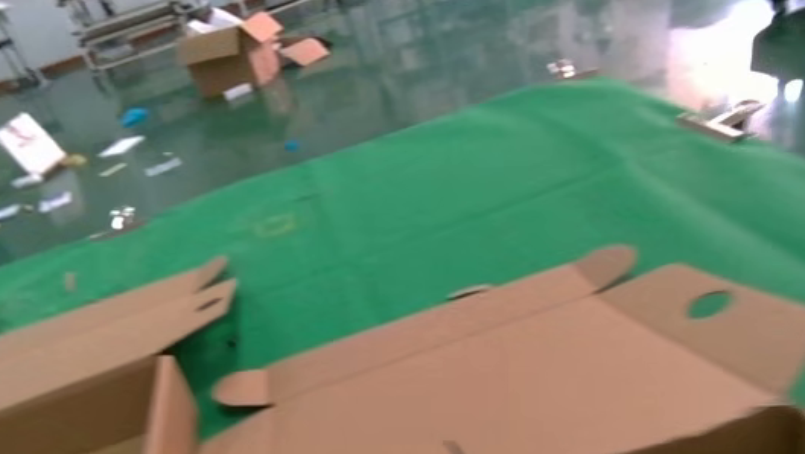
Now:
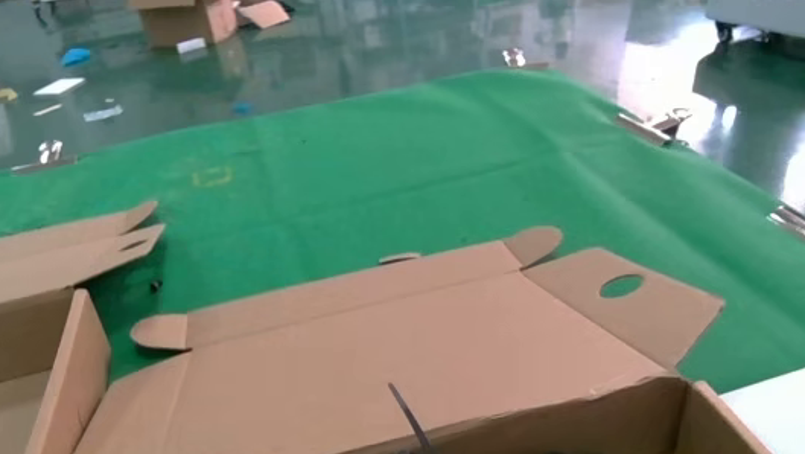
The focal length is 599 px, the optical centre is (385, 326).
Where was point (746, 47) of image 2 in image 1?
[804, 17]
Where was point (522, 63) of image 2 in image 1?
[571, 73]
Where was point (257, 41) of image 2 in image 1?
[300, 79]
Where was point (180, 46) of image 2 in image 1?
[227, 93]
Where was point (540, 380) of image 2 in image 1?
[637, 417]
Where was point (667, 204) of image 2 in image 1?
[745, 206]
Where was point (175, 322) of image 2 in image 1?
[255, 378]
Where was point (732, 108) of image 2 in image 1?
[797, 83]
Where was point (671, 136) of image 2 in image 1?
[741, 130]
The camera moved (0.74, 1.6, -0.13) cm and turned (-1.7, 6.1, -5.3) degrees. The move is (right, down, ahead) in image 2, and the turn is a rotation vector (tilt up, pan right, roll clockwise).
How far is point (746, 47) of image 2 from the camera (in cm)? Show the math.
Match in image 1: (804, 17)
Lens distortion: small
With the camera's turn undone = (804, 17) rotated by (1.7, -6.1, 5.3) degrees = (746, 51)
Disparity in y = 51 − 47 = 4 px, too small to triangulate
Estimated depth ≈ 293.4 cm
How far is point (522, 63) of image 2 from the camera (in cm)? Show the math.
Match in image 1: (571, 73)
Lens distortion: small
With the camera's turn undone = (571, 73) rotated by (1.7, -6.1, 5.3) degrees = (528, 75)
Disparity in y = 75 − 63 = 12 px
Pixels from centre = 75 − 326 = -251 px
Depth = (focal length × move down − pixels from centre × move ahead) ÷ disparity = (599 × 1.6 − (-251) × (-0.13)) ÷ 12 = (958.4 − 32.63) ÷ 12 = 925.77 ÷ 12 = 77.1 cm
